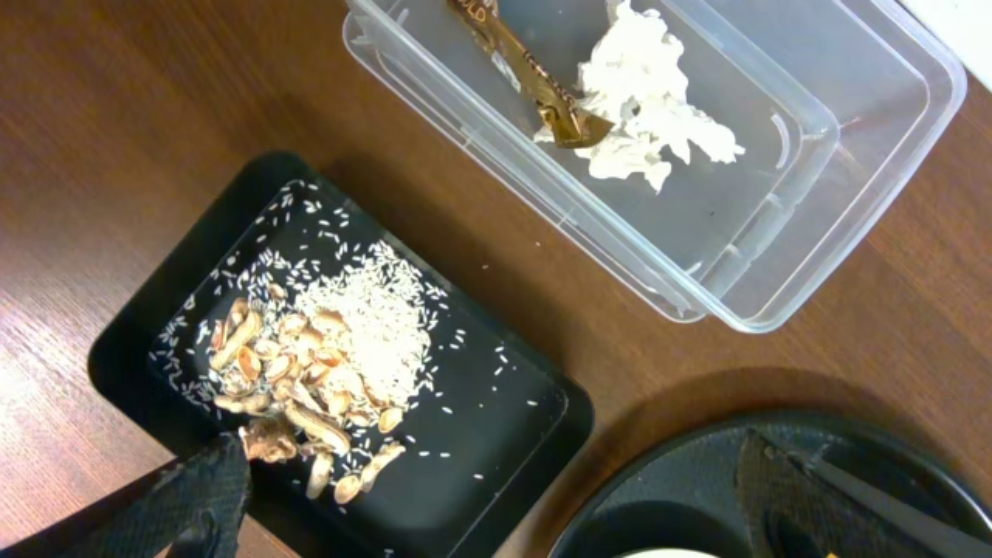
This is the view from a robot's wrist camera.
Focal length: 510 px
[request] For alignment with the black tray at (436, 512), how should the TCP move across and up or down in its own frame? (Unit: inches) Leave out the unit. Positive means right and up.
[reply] [-1.6, -8.8]
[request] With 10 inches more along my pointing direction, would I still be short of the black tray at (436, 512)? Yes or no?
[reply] no
